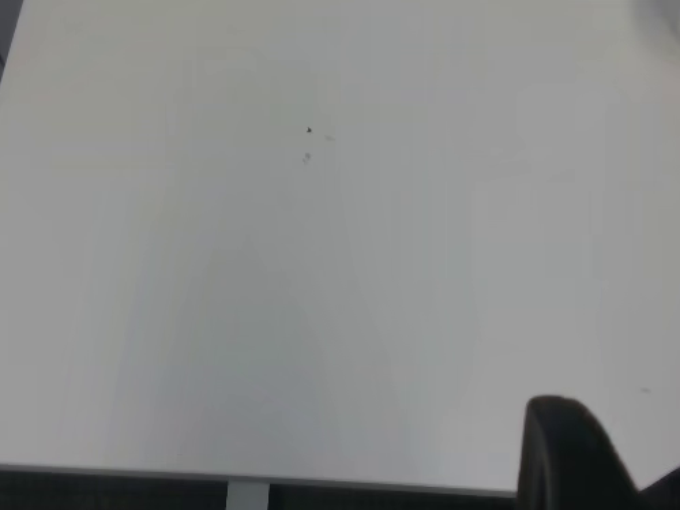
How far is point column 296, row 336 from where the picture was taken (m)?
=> Depth: 0.497 metres.
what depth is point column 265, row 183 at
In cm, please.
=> 54.6 centimetres from the camera.
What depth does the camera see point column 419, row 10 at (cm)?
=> Somewhere near 61.6 centimetres.
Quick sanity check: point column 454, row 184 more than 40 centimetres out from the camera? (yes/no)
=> Yes.
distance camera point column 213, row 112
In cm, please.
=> Roughly 57.2 centimetres from the viewpoint.
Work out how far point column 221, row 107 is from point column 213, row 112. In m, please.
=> About 0.007 metres apart.
